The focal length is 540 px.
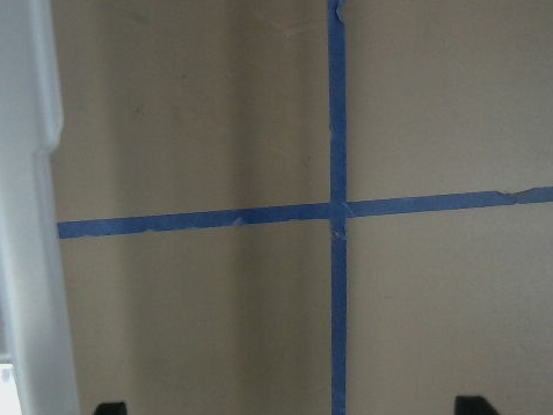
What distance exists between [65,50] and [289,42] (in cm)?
12.1

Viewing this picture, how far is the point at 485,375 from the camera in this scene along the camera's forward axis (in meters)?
0.38

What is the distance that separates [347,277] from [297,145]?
3.57 inches

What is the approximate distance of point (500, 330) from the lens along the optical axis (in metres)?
0.37

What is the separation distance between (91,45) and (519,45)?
0.801 feet

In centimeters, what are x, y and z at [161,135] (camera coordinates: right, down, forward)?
(-6.5, -4.1, 30.2)

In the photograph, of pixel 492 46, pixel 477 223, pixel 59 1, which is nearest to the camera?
pixel 59 1

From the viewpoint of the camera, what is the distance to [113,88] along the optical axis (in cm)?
29.2

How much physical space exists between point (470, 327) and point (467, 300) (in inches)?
0.78

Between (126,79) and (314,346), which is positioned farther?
(314,346)

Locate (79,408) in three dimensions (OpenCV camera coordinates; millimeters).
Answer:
(-126, 128, 335)

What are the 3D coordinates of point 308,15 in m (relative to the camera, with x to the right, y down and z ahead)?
(0.018, -0.105, 0.300)

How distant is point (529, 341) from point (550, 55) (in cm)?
18.9

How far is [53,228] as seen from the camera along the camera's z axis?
12.00 inches

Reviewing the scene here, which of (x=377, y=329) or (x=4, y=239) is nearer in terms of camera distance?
(x=4, y=239)

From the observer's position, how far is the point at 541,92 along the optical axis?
0.33 metres

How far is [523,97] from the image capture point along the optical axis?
1.091ft

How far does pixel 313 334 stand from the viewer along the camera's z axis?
349mm

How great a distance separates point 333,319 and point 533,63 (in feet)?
0.64

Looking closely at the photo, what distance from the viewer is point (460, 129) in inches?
13.03

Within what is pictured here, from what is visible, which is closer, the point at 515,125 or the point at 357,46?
the point at 357,46

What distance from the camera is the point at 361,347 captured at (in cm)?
35.7

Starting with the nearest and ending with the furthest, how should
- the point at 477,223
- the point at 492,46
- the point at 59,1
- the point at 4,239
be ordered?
the point at 59,1, the point at 4,239, the point at 492,46, the point at 477,223
